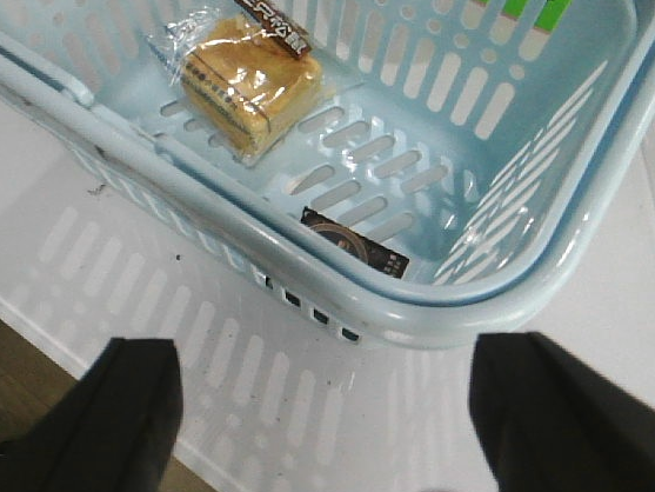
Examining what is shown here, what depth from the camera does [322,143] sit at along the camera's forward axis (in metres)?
0.419

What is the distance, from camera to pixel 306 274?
187mm

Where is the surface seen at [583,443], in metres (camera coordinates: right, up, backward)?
(0.035, -0.027, -0.083)

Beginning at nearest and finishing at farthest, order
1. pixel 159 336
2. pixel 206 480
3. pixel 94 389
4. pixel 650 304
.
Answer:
pixel 94 389 < pixel 206 480 < pixel 159 336 < pixel 650 304

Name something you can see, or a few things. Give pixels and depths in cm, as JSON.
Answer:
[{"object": "bread", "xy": [251, 79], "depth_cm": 37.9}, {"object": "tissue", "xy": [356, 243], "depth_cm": 36.0}]

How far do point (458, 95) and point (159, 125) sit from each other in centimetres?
21.1

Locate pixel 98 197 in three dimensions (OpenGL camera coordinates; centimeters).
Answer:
(-15.8, 3.4, -39.5)

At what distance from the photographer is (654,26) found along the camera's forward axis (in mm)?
242

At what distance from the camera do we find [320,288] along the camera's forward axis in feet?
0.611

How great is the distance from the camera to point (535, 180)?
0.250 m

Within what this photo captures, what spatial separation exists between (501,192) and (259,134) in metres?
0.155

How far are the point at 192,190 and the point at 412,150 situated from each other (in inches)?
10.09

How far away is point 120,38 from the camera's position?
1.277 feet

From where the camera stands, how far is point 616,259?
40.5 cm

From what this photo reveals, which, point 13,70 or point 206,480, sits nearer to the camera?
point 13,70

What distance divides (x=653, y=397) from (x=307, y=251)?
29.0cm

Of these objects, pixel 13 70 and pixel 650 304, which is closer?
pixel 13 70

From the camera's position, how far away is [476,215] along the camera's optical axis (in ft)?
1.206
